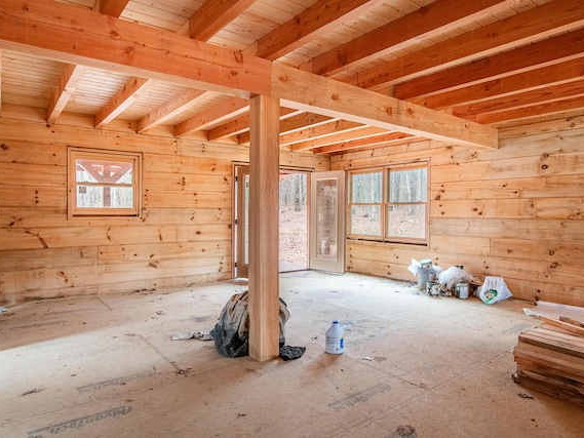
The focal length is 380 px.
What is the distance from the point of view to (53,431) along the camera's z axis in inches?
77.8

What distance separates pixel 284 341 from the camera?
129 inches

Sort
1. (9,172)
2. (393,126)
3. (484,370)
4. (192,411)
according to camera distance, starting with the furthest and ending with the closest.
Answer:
(9,172) > (393,126) > (484,370) > (192,411)

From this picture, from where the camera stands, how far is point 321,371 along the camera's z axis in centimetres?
277

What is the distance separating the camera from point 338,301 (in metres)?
4.94

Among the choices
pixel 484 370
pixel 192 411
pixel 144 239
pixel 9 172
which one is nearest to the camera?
pixel 192 411

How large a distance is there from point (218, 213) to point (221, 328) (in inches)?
127

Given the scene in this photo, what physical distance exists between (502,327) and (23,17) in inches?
182

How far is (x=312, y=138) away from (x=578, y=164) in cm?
343

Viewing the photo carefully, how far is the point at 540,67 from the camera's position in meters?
3.08

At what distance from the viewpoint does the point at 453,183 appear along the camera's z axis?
5779 mm

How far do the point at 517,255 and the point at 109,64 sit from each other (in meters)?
5.19

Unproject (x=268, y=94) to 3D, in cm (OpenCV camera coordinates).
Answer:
(-18, -96, 291)

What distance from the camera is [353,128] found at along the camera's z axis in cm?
494

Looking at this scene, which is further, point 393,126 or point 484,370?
point 393,126

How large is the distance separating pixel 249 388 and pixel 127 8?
2570 mm

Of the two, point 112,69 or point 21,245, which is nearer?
point 112,69

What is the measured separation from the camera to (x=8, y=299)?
180 inches

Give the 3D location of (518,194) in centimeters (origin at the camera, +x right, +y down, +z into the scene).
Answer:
(301, -33, 506)

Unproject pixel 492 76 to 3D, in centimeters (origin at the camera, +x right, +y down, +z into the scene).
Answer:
(170, -121, 324)

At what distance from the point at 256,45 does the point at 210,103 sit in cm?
180

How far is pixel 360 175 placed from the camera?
726 cm

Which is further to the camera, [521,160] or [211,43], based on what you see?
[521,160]
